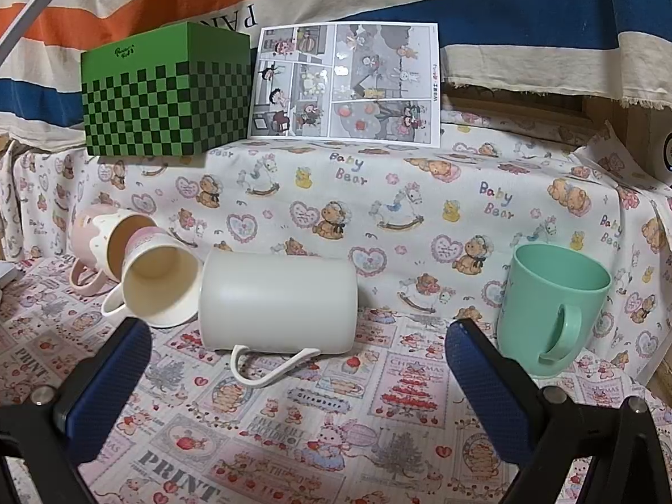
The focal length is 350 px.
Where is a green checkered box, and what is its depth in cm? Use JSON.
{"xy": [171, 88], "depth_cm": 30.4}
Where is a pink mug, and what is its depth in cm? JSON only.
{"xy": [101, 232], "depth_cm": 32.8}
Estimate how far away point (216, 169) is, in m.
0.338
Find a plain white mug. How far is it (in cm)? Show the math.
Position in the image: (272, 303)
Edge pixels: (198, 315), (355, 327)
Apparent size = sqrt((355 - 198)^2 + (327 - 315)^2) = 157 px
Physical size ≈ 10.9 cm
Depth = focal length * physical size / apparent size = 350 * 10.9 / 157 = 24.3 cm
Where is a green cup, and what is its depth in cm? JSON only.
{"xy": [555, 293], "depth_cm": 18.7}
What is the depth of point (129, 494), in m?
0.131
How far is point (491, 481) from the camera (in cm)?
13.7
